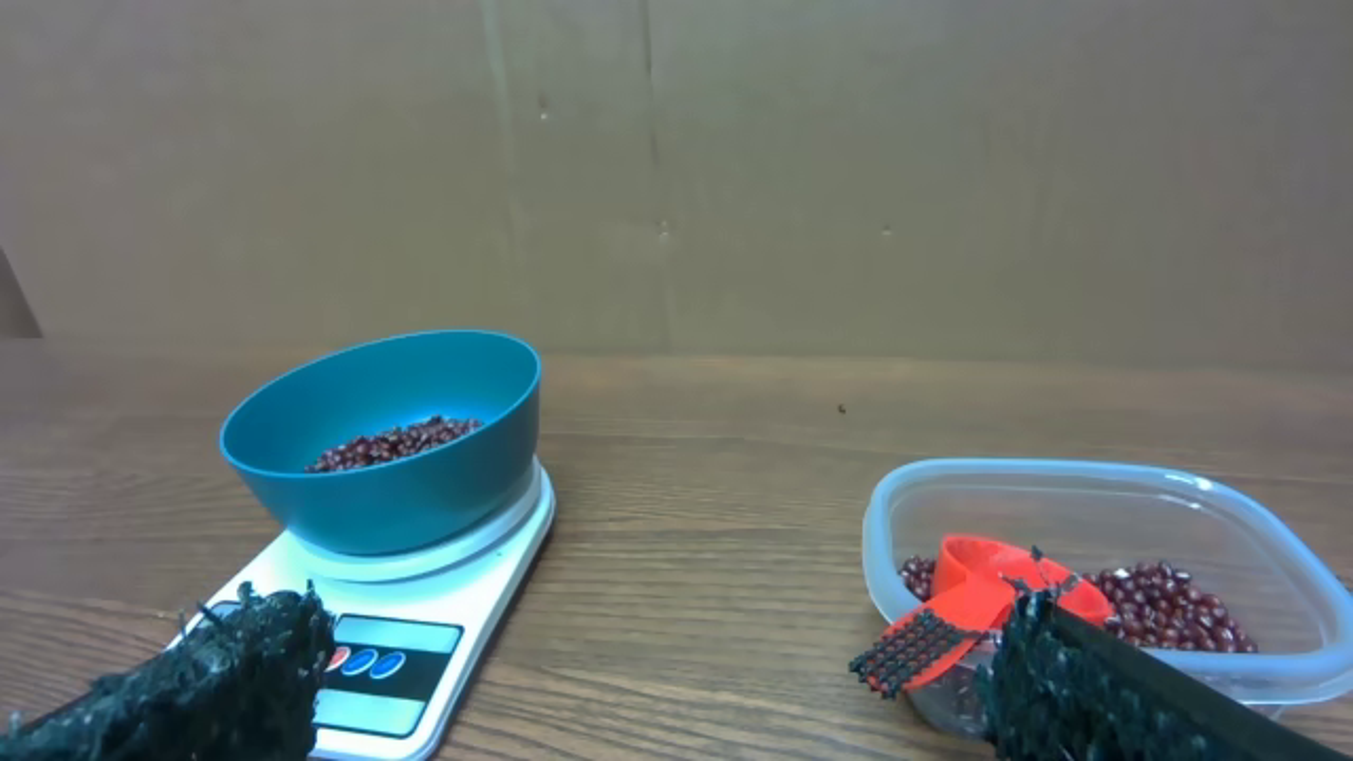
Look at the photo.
**Question:** What's the actual width across the bowl at x=381, y=442 in millimetres?
**Answer:** 141 millimeters

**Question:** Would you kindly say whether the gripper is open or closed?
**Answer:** It is open.

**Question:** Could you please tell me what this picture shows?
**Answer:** It shows a wooden surface with a blue bowl of small dark red beans on a white scale, and a clear plastic container holding more beans and a red scoop-like object.

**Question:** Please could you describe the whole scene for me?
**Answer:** A blue bowl with dark reddish beans sits on a white scale at the left of a wood-grained surface, with a plain brownish panel behind. At the right is a clear plastic container with more beans and a red tool with a black textured patch. Two dark, rough-looking gripper fingers reach in from the lower corners.

